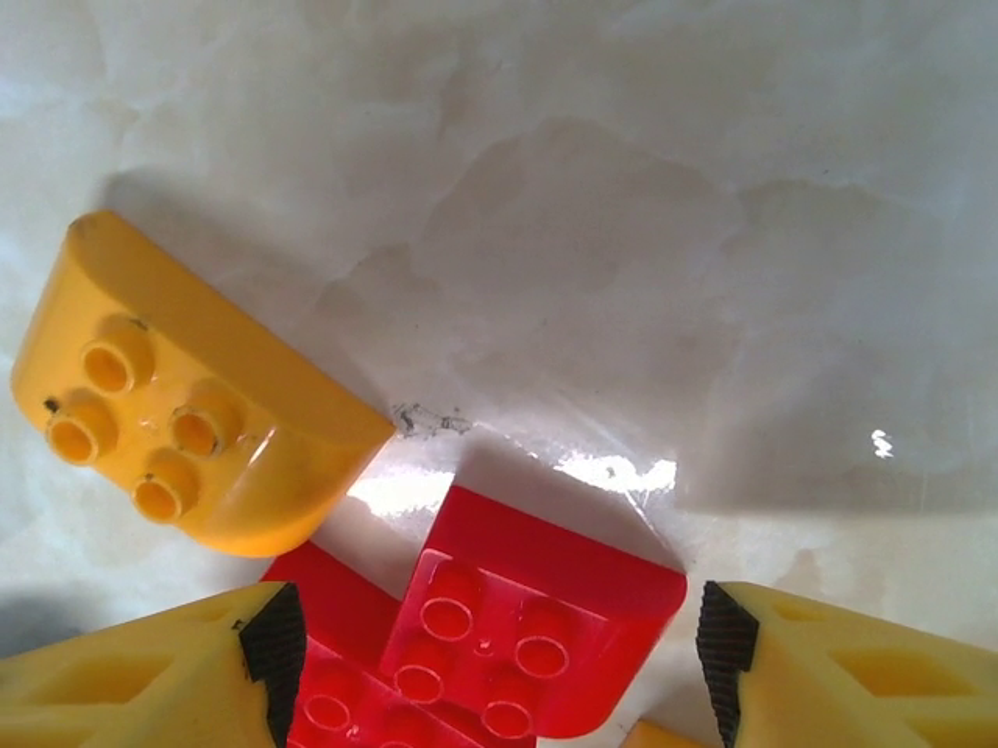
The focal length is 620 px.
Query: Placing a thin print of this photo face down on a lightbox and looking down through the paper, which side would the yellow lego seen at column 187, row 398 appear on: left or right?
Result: right
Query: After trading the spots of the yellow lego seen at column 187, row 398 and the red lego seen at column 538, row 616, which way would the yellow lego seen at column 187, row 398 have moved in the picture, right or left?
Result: right
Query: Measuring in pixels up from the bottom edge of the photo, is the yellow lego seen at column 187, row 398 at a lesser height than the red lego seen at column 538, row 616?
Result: no
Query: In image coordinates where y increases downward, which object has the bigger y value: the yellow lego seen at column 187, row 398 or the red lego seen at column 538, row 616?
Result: the red lego
